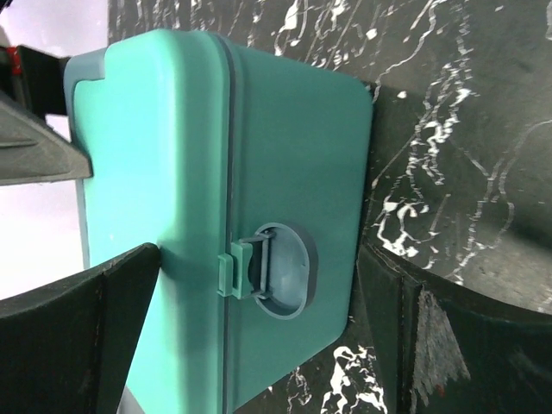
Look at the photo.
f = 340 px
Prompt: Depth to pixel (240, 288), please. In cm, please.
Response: Roughly 16.1 centimeters from the viewpoint.

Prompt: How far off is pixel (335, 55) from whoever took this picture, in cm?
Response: 24.9 centimeters, roughly.

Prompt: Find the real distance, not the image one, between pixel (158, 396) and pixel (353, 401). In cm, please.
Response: Roughly 17.6 centimeters.

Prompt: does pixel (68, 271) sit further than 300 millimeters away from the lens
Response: Yes

